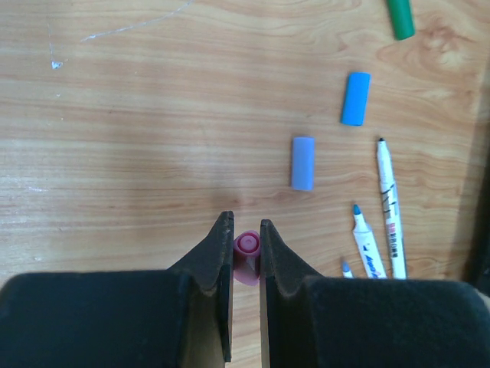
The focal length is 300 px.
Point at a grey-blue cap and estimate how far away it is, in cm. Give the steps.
Location: (303, 162)
Edge pixels: (302, 190), (303, 136)
Size in pixels = √((303 − 302)² + (190 − 136)²) = 54 px
Actual size ≈ 3.1 cm
Distance from the camera = focal length × actual size ÷ size in pixels = 300 × 3.1 ÷ 54 = 17.2 cm
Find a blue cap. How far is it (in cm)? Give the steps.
Location: (355, 98)
Edge pixels: (351, 125), (360, 72)
Size in pixels = √((360 − 351)² + (125 − 72)²) = 54 px
Actual size ≈ 3.1 cm
Distance from the camera = focal length × actual size ÷ size in pixels = 300 × 3.1 ÷ 54 = 17.2 cm
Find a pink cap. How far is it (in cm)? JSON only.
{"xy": [246, 261], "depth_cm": 12.2}
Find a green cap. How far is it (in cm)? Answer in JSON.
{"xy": [400, 17], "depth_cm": 18.1}
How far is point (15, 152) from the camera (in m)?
0.121
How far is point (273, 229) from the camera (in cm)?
12.3
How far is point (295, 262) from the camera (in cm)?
9.0
